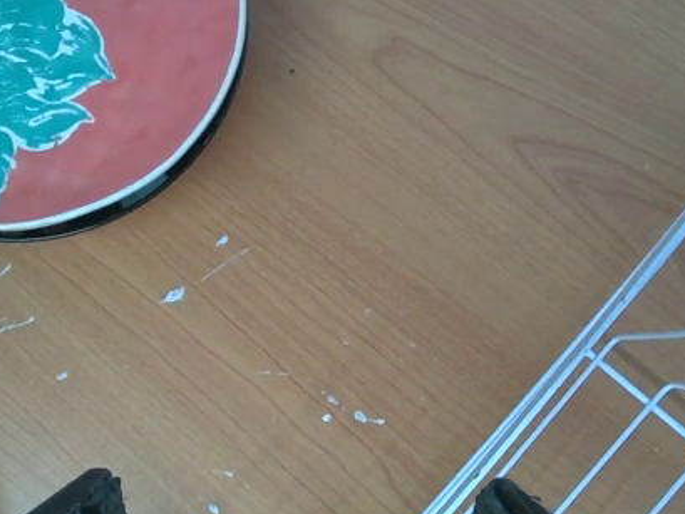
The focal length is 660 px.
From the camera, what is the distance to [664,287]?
343mm

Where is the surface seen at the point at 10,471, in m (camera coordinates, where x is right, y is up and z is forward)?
(-0.168, -0.109, 0.315)

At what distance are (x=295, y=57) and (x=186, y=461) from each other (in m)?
0.226

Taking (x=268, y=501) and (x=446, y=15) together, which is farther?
(x=446, y=15)

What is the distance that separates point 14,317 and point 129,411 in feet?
0.267

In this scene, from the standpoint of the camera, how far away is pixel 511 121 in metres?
0.364

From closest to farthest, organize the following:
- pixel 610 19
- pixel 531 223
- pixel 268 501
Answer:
pixel 268 501
pixel 531 223
pixel 610 19

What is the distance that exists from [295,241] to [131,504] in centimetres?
15.6

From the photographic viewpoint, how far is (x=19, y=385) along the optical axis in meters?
0.326

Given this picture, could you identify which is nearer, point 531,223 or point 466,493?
point 466,493

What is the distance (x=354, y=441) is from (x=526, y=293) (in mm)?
115

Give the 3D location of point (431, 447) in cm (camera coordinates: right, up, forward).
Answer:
(4.3, -9.4, 32.2)

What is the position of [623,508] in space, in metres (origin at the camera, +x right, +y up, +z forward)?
(0.134, -0.120, 0.317)

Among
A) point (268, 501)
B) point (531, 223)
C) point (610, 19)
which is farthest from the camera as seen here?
point (610, 19)

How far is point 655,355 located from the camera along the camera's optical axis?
1.098ft

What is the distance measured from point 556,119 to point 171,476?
27.5 cm

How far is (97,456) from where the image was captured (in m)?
0.318

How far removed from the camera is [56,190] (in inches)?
11.82

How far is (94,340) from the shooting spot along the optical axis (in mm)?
332

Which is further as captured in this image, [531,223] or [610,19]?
[610,19]

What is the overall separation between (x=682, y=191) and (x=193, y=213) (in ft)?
0.847

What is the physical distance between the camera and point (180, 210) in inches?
13.77

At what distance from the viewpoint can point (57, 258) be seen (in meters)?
0.342
